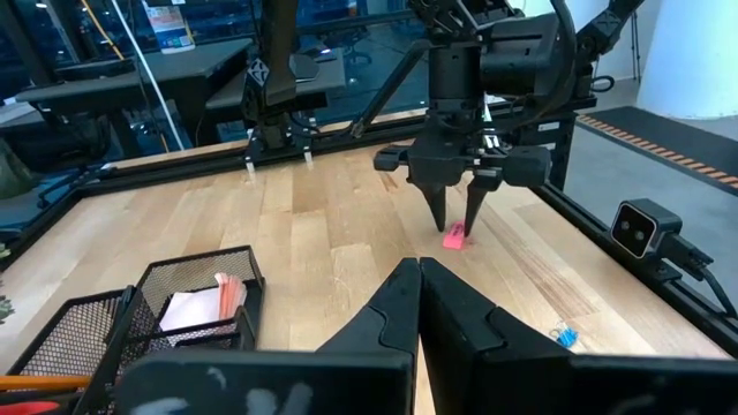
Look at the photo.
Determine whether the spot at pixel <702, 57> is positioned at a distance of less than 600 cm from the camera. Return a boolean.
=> true
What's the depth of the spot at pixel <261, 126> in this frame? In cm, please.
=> That's 67.6 cm.
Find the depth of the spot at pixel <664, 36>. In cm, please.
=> The camera is 279.9 cm from the spot at pixel <664, 36>.
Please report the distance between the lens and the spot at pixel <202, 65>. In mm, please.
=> Depth: 1040 mm.
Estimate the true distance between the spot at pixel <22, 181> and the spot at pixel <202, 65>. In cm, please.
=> I'd say 244.4 cm.
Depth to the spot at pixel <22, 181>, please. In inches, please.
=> Estimated at 99.7 in.
